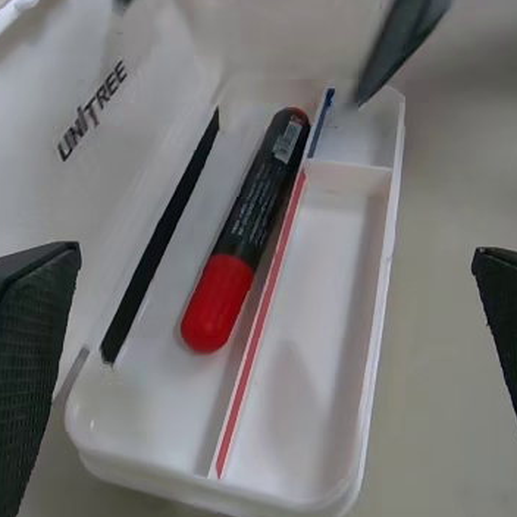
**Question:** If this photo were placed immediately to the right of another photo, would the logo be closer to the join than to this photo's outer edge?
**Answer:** yes

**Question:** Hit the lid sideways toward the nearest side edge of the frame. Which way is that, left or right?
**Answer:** left

